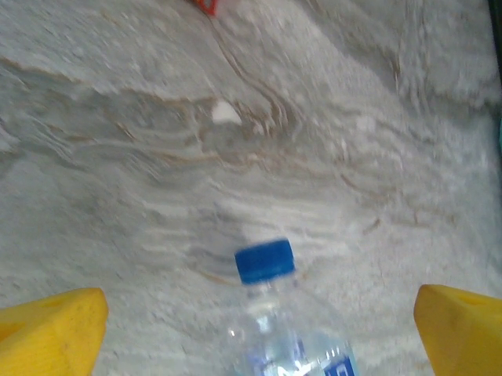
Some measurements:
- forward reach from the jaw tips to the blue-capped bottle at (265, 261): 2.4 inches
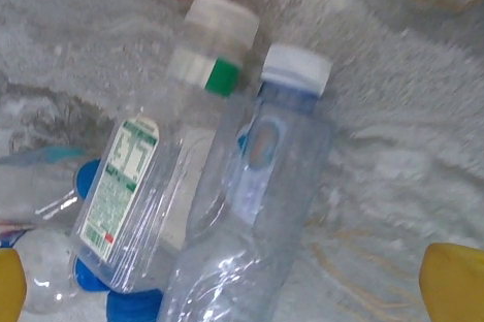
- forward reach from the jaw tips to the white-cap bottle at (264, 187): 3.1 inches
